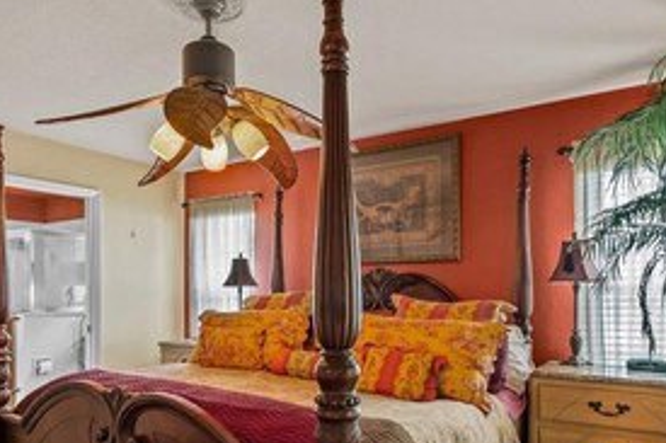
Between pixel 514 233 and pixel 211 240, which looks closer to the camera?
pixel 514 233

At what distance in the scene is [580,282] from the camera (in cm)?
314

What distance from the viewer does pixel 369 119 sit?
3956mm

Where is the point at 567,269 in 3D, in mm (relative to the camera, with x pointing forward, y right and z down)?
(3143, 1253, 293)

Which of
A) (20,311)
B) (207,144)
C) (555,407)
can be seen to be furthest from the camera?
(20,311)

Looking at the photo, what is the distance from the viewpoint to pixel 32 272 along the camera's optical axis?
5.49 metres

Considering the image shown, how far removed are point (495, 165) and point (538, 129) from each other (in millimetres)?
329

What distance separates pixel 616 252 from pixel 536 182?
0.93 meters

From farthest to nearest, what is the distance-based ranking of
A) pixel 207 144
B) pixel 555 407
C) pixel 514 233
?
1. pixel 514 233
2. pixel 555 407
3. pixel 207 144

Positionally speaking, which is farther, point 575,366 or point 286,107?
point 575,366

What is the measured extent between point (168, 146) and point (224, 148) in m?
0.26

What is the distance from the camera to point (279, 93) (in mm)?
3402

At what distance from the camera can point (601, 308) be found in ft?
10.9

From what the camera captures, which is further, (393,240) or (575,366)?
(393,240)

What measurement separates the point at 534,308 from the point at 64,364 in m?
3.67

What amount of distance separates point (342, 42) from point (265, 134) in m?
0.98

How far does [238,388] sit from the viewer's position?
259 centimetres

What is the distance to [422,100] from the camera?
11.8 feet

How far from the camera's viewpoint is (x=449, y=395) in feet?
8.26

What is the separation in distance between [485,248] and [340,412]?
2547 millimetres

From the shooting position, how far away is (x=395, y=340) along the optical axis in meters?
2.83

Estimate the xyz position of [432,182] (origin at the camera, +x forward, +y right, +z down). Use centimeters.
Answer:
(403, 66, -22)

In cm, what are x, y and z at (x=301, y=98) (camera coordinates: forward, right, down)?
(348, -20, -69)
